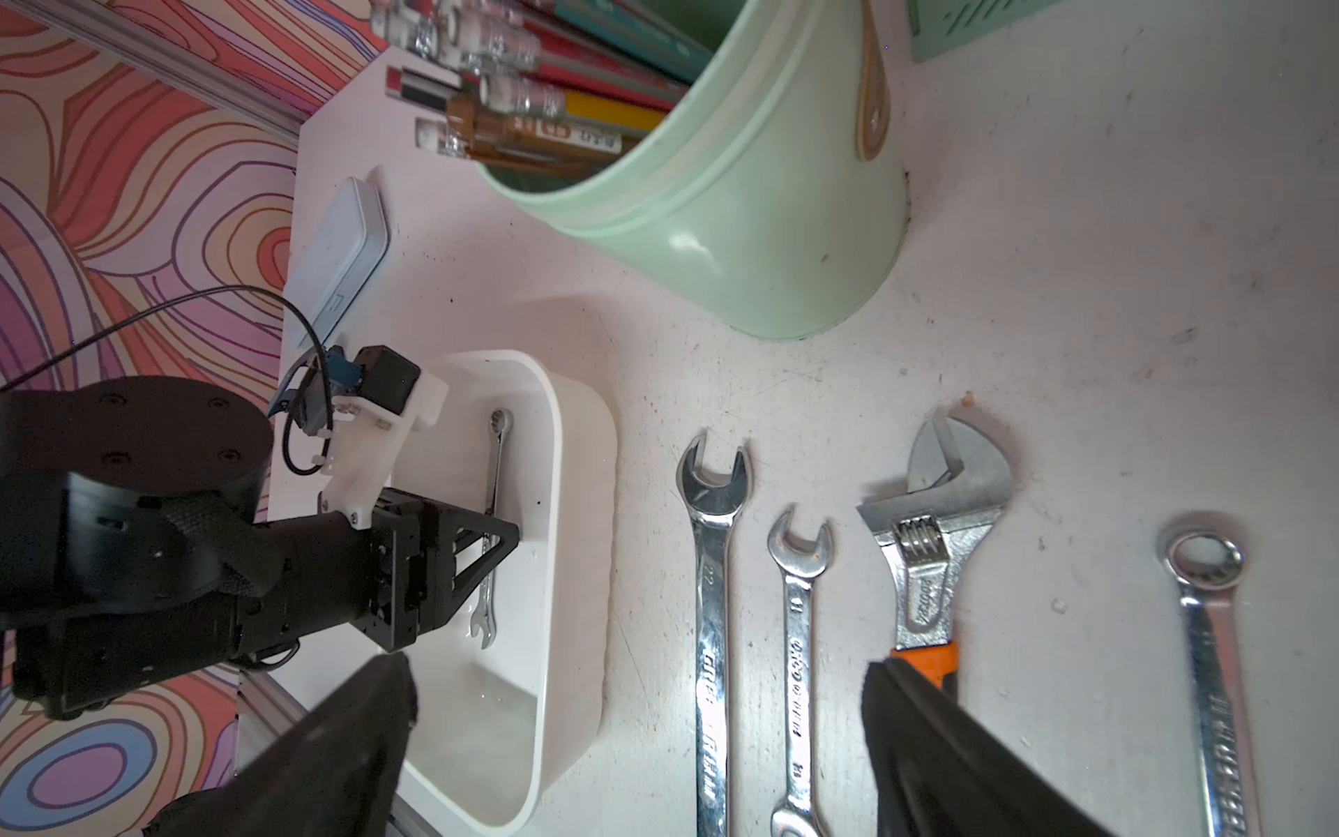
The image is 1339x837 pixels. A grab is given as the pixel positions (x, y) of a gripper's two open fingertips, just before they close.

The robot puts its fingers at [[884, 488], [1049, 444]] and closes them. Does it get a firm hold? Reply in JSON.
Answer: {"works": false, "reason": "slips"}

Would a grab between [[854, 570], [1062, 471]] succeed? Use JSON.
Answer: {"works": true}

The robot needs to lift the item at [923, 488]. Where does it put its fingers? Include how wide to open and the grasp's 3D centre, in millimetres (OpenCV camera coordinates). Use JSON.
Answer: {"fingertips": [[834, 513], [1016, 574]], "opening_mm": 69, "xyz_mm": [115, 48, 200]}

